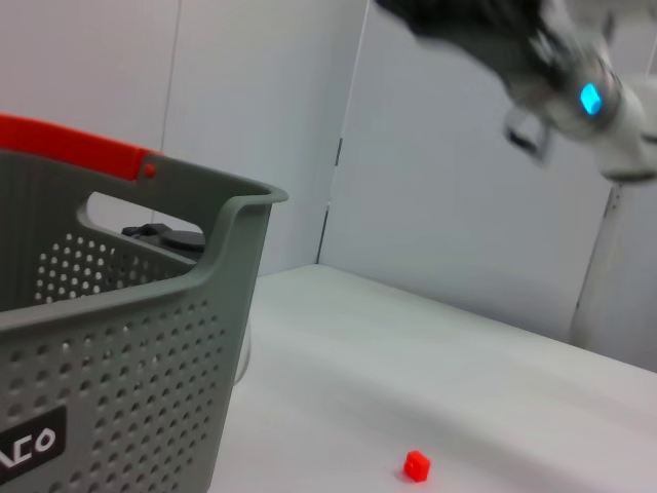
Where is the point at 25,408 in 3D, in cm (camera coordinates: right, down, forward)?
(-10.6, 5.6, 22.5)

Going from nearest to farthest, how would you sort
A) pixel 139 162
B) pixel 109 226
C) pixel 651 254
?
1. pixel 139 162
2. pixel 109 226
3. pixel 651 254

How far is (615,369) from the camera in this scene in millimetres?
789

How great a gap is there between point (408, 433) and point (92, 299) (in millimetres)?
352

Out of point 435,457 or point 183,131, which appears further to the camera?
point 183,131

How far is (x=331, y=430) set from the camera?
19.71 inches

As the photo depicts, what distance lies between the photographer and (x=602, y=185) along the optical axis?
84.0cm

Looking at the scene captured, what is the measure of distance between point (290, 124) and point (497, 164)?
0.30 metres

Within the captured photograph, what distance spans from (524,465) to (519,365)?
24.3 cm

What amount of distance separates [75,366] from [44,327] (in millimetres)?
27

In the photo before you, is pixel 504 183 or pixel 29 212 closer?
pixel 29 212

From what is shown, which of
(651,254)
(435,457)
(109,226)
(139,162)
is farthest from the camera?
(651,254)

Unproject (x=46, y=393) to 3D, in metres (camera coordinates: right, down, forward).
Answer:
(-0.101, 0.053, 0.232)

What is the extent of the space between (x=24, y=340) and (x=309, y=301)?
2.014 ft

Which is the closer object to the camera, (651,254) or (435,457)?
(435,457)

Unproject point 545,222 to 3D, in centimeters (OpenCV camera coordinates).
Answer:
(31.0, -4.0, 87.4)

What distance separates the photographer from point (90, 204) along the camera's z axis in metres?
0.60

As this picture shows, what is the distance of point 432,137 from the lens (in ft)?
3.03

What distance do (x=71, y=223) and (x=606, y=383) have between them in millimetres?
606

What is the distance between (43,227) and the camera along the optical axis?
45.6cm

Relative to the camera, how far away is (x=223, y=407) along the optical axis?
356 mm

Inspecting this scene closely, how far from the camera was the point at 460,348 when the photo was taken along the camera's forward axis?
0.75m

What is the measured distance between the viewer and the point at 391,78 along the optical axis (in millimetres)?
938
